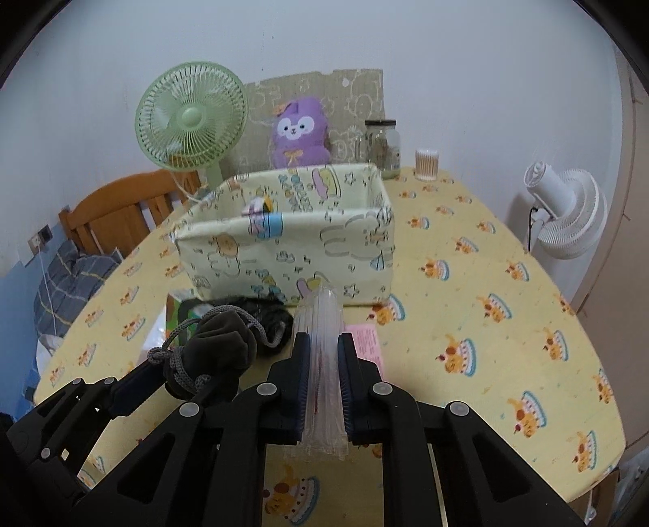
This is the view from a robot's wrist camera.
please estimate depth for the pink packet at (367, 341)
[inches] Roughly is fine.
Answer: 8
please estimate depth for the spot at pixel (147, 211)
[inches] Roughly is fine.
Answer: 29
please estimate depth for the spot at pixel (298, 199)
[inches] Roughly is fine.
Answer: 13
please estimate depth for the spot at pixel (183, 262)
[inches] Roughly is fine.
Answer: 8
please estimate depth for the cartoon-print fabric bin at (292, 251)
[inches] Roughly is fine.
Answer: 8
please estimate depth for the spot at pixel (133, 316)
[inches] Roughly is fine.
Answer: 10
